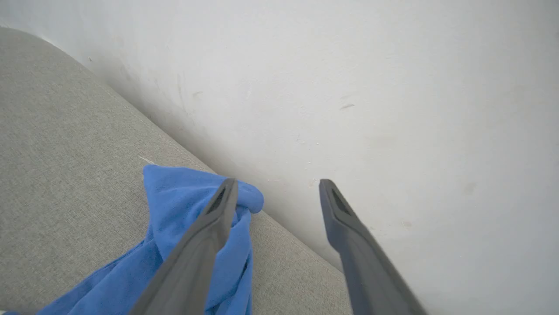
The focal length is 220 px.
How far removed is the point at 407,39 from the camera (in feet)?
0.563

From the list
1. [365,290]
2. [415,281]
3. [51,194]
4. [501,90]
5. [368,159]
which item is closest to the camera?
[365,290]

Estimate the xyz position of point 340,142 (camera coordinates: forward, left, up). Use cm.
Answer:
(26.8, -7.6, 3.9)

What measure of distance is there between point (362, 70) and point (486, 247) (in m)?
0.246

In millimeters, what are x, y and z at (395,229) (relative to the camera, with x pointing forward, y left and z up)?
(299, -163, -77)

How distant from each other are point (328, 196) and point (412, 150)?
0.574ft

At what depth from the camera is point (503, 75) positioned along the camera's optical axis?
15.0 cm

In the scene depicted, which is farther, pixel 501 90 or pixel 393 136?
pixel 393 136

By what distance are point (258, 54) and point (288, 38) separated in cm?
4.7

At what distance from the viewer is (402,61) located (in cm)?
18.3

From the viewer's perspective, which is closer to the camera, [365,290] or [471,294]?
[365,290]

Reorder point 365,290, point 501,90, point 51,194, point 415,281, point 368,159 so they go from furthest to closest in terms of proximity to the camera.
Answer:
1. point 415,281
2. point 368,159
3. point 51,194
4. point 501,90
5. point 365,290

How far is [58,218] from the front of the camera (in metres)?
0.169

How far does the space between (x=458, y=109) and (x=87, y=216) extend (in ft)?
1.082

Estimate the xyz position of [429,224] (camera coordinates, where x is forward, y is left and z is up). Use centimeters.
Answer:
(26.4, -18.7, -6.2)

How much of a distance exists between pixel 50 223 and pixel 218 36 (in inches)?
10.57

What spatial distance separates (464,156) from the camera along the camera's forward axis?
0.649 feet

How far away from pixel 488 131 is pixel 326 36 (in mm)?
167

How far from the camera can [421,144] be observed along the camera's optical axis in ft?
0.704

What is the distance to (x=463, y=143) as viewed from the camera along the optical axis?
19.2 cm

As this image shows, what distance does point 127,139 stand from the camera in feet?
0.793

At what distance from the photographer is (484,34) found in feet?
0.472
